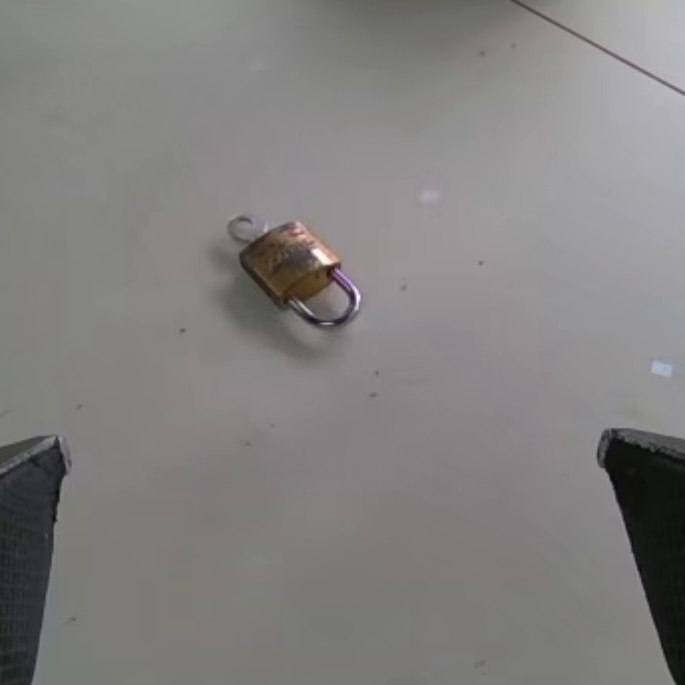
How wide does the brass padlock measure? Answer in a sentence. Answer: The real-world width of the brass padlock is close to 2.4 centimeters.
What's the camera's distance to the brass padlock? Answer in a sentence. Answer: The distance from the camera to the brass padlock is 24.9 centimeters.
